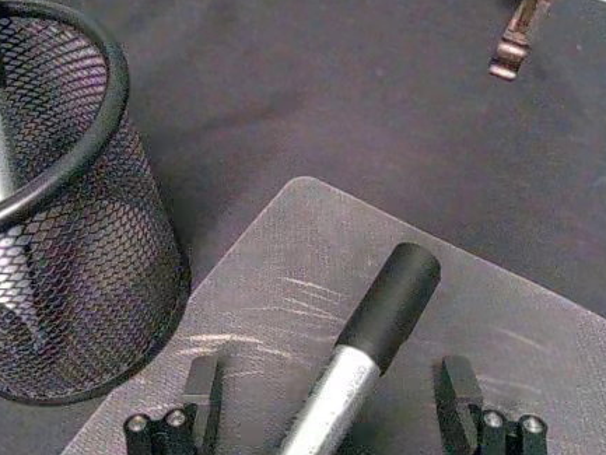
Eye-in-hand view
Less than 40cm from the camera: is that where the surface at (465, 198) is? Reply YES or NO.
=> YES
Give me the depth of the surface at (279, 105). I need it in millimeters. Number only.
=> 266
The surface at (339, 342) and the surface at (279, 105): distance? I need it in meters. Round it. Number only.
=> 0.13
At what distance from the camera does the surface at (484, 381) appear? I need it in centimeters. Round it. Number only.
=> 19
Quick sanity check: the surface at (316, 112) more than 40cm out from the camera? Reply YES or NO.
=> NO
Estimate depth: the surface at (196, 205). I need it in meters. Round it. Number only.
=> 0.23
